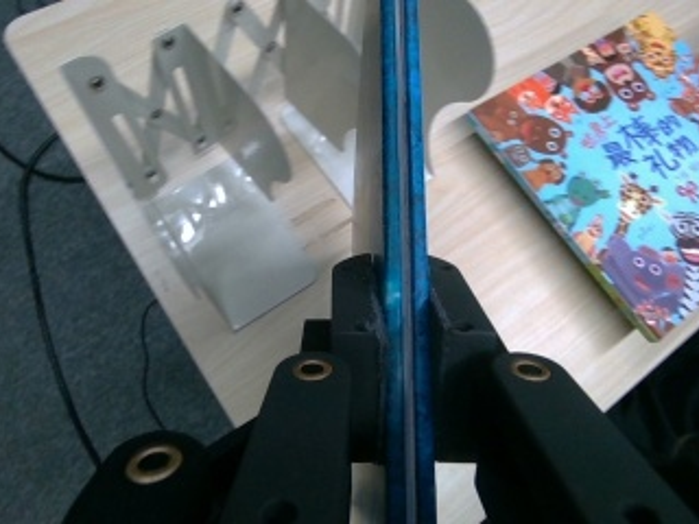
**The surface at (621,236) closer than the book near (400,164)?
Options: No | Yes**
No

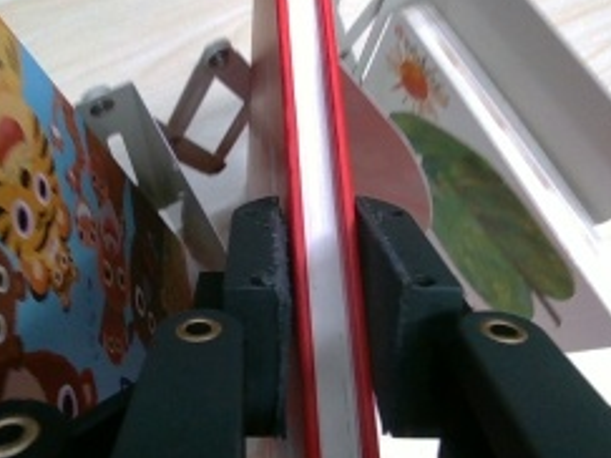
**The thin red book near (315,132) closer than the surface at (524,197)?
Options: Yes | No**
Yes

